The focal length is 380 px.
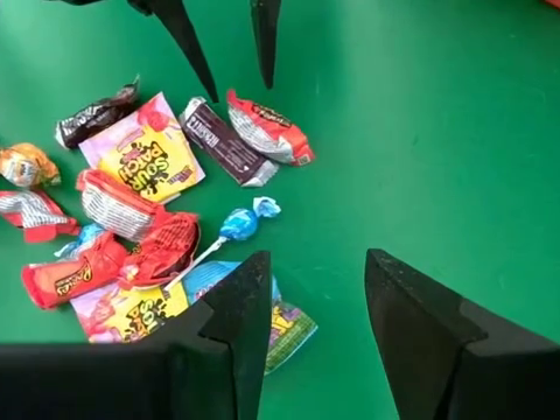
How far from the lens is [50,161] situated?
297 millimetres

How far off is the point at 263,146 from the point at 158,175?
0.081 m

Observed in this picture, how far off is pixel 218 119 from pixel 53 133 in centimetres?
14.5

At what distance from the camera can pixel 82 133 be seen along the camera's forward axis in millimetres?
298

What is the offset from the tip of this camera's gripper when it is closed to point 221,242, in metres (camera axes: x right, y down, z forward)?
(-0.050, 0.003, 0.149)

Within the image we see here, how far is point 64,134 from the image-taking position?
0.300m

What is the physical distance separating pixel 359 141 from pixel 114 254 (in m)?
0.190

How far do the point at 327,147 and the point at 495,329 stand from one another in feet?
0.738

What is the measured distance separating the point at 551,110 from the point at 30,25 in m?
0.441

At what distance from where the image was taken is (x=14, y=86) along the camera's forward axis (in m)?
0.332

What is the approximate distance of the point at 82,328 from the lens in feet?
0.877

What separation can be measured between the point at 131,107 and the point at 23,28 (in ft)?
0.491

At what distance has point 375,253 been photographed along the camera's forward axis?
0.337 ft

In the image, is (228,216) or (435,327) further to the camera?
(228,216)

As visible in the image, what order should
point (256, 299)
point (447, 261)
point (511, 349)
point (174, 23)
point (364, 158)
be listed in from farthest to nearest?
point (364, 158) → point (447, 261) → point (174, 23) → point (256, 299) → point (511, 349)

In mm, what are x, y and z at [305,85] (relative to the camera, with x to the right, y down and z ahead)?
(19, -96, 293)

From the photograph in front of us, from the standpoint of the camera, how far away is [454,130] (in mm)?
268

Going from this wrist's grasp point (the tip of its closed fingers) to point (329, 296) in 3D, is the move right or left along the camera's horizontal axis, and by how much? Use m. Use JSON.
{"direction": "right", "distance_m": 0.022}

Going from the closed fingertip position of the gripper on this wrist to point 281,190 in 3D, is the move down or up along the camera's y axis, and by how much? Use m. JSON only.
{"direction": "up", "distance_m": 0.032}

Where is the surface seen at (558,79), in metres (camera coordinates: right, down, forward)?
(0.197, -0.092, 0.267)

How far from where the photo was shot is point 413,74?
0.929 feet

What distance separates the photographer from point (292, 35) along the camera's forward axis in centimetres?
30.7

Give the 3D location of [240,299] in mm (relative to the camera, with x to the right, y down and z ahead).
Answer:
(-8, 18, 75)

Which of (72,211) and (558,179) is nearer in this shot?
(558,179)

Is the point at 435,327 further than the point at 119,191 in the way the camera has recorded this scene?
No

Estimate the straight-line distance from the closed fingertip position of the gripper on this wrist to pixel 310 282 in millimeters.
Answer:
149

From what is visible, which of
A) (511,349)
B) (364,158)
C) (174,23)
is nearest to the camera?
(511,349)
